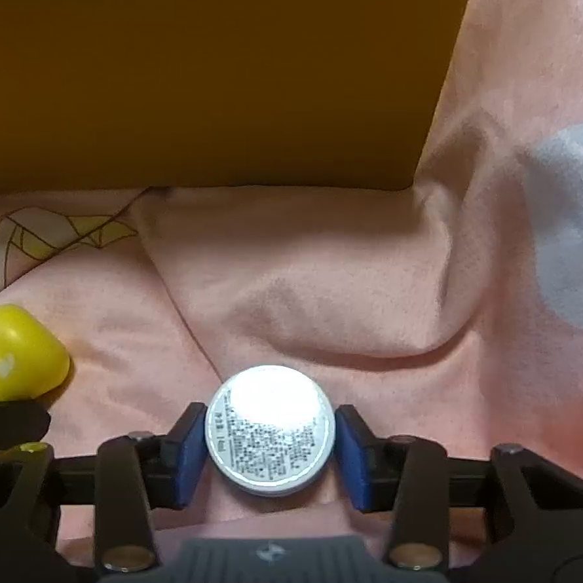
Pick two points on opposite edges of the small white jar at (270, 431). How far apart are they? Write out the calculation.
True span ≈ 3.7 cm
Endpoints: (270, 365), (270, 496)
Span in pixels = 496 - 365 = 131 px
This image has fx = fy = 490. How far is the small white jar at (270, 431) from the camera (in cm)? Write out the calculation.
Distance from the camera = focal length · true span / span in pixels = 490 · 3.7 / 131 = 13.8 cm
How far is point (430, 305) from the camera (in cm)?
15.9
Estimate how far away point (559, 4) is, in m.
0.111
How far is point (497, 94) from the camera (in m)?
0.128
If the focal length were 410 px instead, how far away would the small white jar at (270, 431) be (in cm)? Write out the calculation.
Distance from the camera = focal length · true span / span in pixels = 410 · 3.7 / 131 = 11.6 cm
